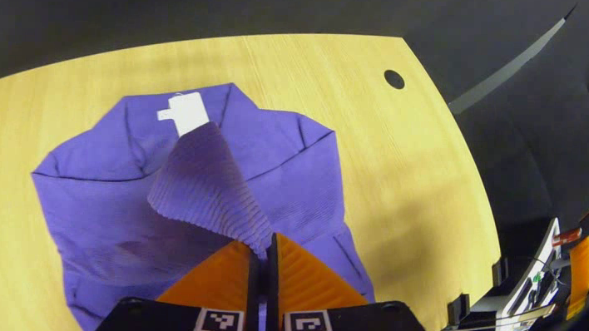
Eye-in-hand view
Does the spot at (x=464, y=212) lie farther from the camera than the spot at (x=309, y=287)?
Options: No | Yes
Yes
Along the viewing direction, how far away is the spot at (x=378, y=200)?
Options: 26.0 centimeters | 43.6 centimeters
43.6 centimeters
Checking: how far is the spot at (x=309, y=287) from the spot at (x=206, y=295)?
Options: 6.1 centimeters | 14.4 centimeters | 9.4 centimeters | 4.0 centimeters
4.0 centimeters
Which lies at a shorter distance from the camera: the spot at (x=266, y=203) or the spot at (x=210, y=210)?
Options: the spot at (x=266, y=203) | the spot at (x=210, y=210)
the spot at (x=210, y=210)
the depth at the spot at (x=215, y=113)?
Options: 20.2 centimeters | 38.9 centimeters | 75.2 centimeters
38.9 centimeters
Could you tell me how far apart the spot at (x=215, y=113) and the spot at (x=378, y=200) really are?
Options: 56.6 centimeters | 31.4 centimeters
31.4 centimeters
What depth does the camera see the spot at (x=206, y=295) at?
Options: 8.5 centimeters | 2.3 centimeters | 4.4 centimeters
8.5 centimeters
